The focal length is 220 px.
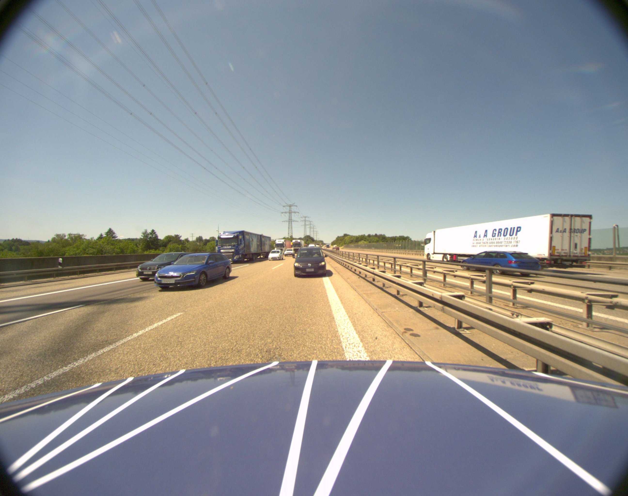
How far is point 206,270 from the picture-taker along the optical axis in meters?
9.73

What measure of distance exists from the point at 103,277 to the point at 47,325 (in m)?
13.4

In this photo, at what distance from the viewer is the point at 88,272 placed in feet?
53.6

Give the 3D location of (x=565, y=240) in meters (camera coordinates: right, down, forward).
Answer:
(15.32, -0.59, 13.48)

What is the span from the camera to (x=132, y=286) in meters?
11.0

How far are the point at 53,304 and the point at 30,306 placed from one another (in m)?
0.56

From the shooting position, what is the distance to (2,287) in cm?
1109

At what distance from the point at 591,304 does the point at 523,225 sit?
54.2ft

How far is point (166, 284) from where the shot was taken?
27.7 feet

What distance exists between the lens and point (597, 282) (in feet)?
28.4

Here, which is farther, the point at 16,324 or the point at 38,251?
the point at 38,251

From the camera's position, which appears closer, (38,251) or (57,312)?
(57,312)

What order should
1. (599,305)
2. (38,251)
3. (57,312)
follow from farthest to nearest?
(38,251) > (57,312) > (599,305)

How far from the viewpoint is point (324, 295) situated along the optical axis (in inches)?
303

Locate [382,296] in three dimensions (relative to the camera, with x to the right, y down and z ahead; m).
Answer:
(2.11, 1.45, 6.89)

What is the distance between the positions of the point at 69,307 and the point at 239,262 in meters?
21.4

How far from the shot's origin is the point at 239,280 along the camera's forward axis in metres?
12.2

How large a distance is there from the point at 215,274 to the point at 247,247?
17.6 m

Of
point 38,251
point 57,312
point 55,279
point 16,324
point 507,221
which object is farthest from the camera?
point 38,251

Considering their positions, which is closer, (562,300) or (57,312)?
(562,300)

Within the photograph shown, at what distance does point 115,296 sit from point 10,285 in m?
8.65

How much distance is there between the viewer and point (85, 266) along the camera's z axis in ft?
52.9

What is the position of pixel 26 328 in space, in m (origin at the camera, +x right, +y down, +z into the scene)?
(-6.72, 1.81, 5.13)
